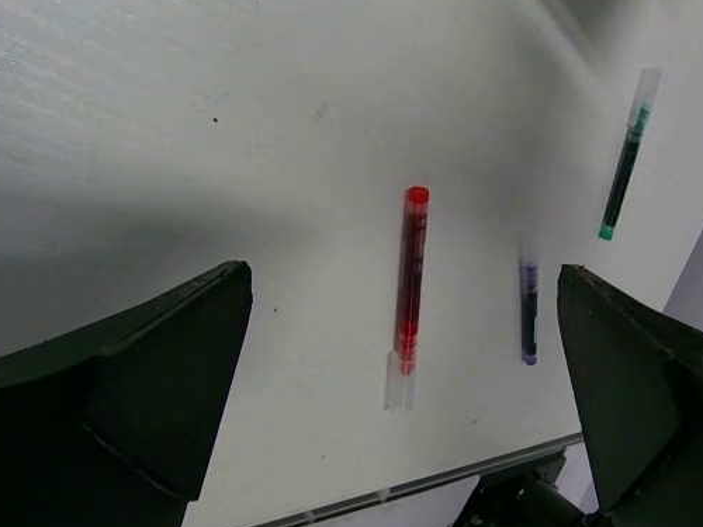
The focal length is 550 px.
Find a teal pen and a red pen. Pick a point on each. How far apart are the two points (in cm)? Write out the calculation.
Teal pen: pixel (624, 159), depth ≈ 43.0 cm
Red pen: pixel (409, 277), depth ≈ 28.1 cm
Gap in the image plane ≈ 18.1 cm
Depth gap = 43.0 - 28.1 = 14.9 cm
Total distance = √(gap in the image plane² + depth gap²) = √(18.1² + 14.9²) = 23.4 cm
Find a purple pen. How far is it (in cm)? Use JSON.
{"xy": [530, 312], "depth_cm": 40.5}
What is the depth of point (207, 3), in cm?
16.4
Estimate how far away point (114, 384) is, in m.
0.085
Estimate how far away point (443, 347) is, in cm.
34.4
